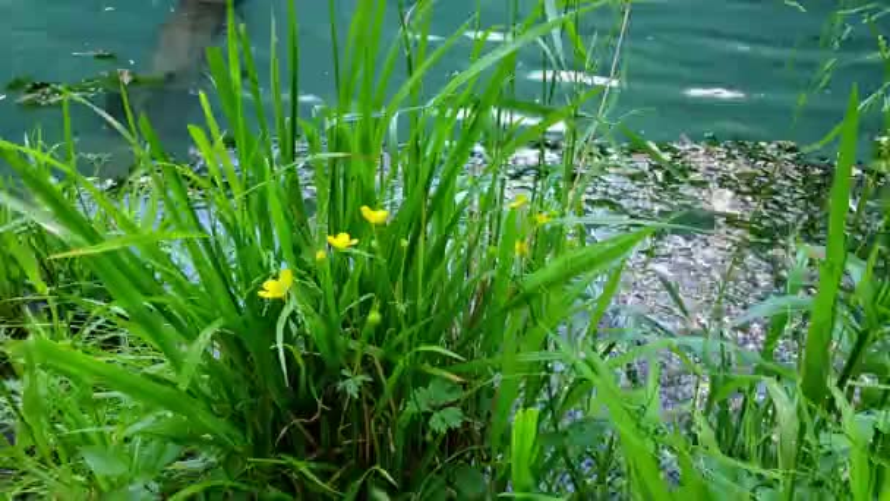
i need the depth for the leaf located at (830, 267)
(in centimetres) Roughly is fine. Return JSON.
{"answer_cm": 106}
